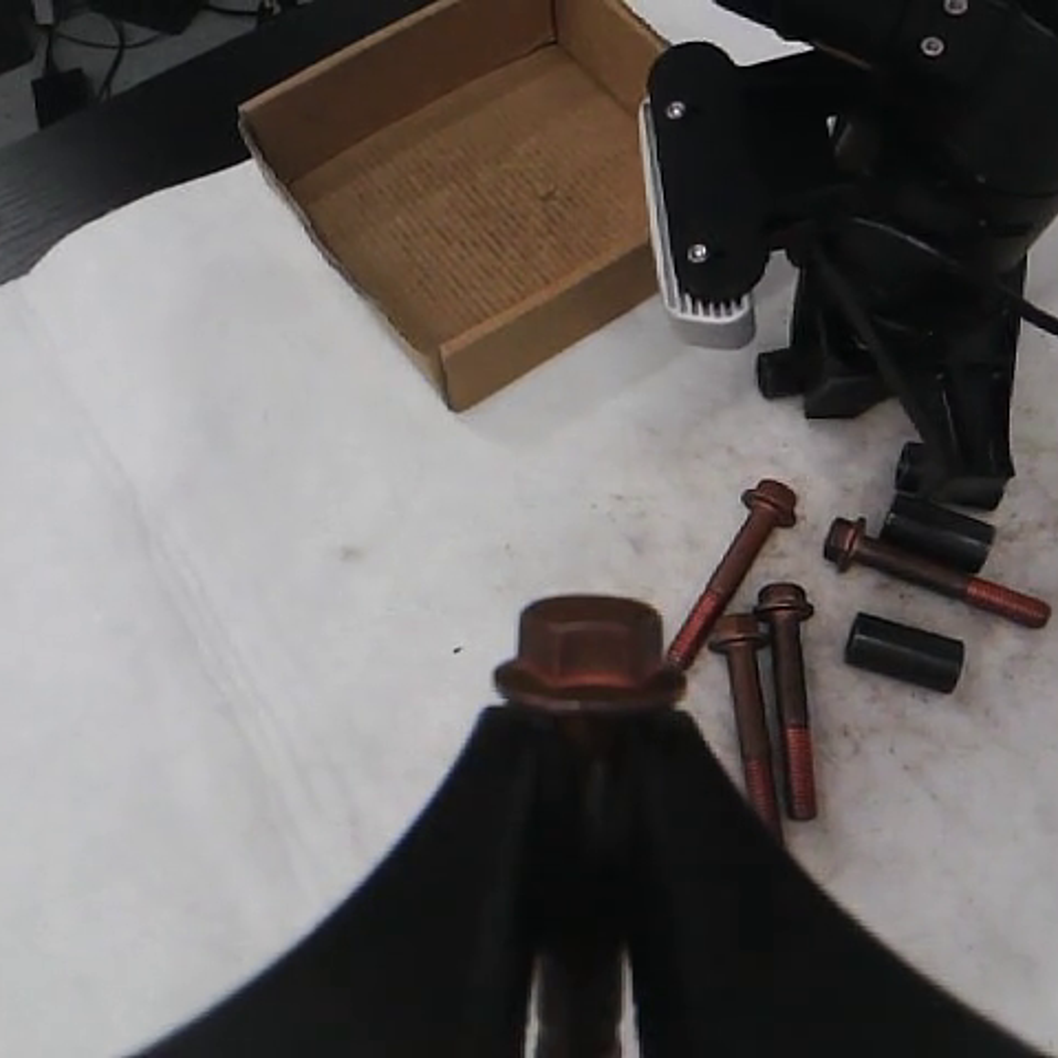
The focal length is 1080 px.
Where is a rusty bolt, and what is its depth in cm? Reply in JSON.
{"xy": [785, 607], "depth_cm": 35.5}
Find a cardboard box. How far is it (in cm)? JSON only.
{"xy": [457, 155], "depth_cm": 47.4}
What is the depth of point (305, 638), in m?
0.371
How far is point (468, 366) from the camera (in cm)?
39.0
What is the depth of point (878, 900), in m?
0.324
